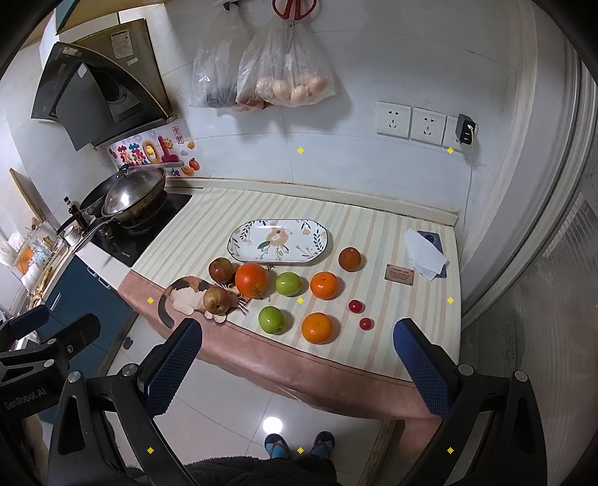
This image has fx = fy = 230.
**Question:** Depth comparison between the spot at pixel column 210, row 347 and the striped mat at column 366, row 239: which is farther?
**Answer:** The striped mat at column 366, row 239

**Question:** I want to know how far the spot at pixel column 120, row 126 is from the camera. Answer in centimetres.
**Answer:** 65.7 centimetres

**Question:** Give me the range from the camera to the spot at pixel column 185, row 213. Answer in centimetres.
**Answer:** 80.6 centimetres

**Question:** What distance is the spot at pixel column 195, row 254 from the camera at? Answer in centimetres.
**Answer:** 65.9 centimetres

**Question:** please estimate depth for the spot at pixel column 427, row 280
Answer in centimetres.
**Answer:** 50.8 centimetres

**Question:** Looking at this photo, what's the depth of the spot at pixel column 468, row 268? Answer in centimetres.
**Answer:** 53.9 centimetres

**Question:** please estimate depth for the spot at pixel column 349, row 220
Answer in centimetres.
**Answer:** 67.2 centimetres

